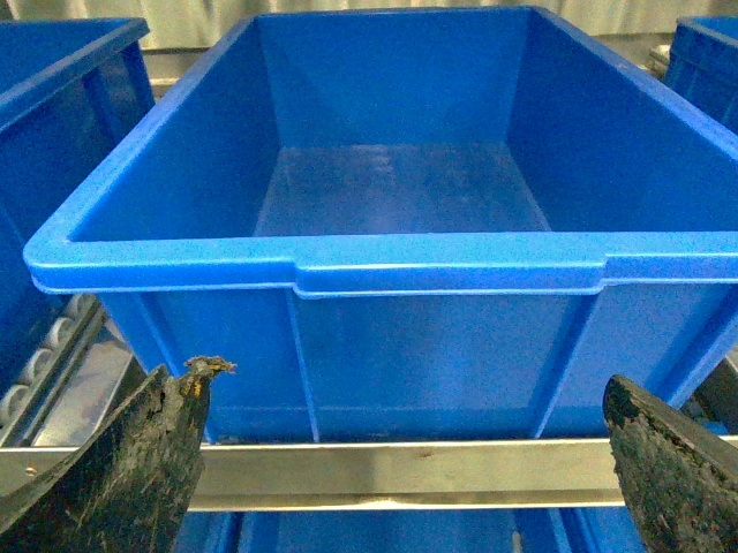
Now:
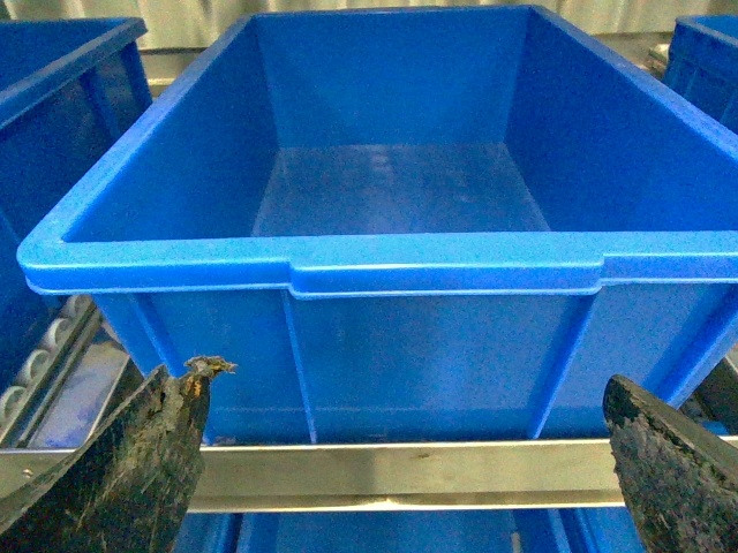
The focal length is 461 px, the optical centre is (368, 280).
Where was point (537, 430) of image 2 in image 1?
[539, 429]
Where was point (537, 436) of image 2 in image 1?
[539, 435]
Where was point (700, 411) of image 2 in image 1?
[701, 412]
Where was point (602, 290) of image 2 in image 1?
[604, 291]
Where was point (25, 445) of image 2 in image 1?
[29, 443]
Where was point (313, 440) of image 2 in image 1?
[315, 439]
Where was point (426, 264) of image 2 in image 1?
[428, 264]
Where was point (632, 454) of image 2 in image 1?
on the gripper
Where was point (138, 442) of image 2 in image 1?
on the gripper
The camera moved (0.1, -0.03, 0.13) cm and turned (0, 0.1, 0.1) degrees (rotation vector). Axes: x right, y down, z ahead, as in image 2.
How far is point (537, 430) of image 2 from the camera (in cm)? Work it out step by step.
Match in image 1: (539, 429)
Lens distortion: small
Without the rotation = (539, 429) rotated by (0, -0.1, -0.1) degrees = (538, 429)
Parallax in x = 538 - 537 = 1 px, too small to triangulate
Depth by eye ≈ 26.1 cm
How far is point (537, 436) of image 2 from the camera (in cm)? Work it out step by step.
Match in image 1: (539, 435)
Lens distortion: small
Without the rotation = (539, 435) rotated by (0, -0.1, -0.1) degrees = (538, 435)
Parallax in x = 538 - 537 = 1 px, too small to triangulate
Depth by eye ≈ 26.8 cm
